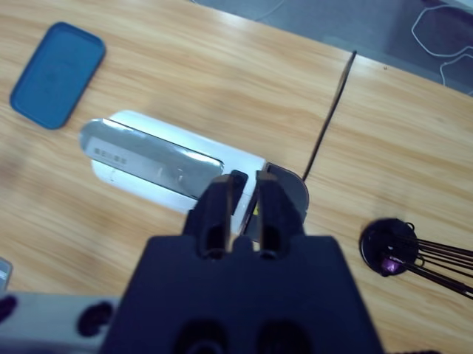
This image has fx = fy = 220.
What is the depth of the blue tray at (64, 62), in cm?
50.6
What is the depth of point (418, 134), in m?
0.44
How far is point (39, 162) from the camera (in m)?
0.48
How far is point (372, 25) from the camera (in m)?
1.22
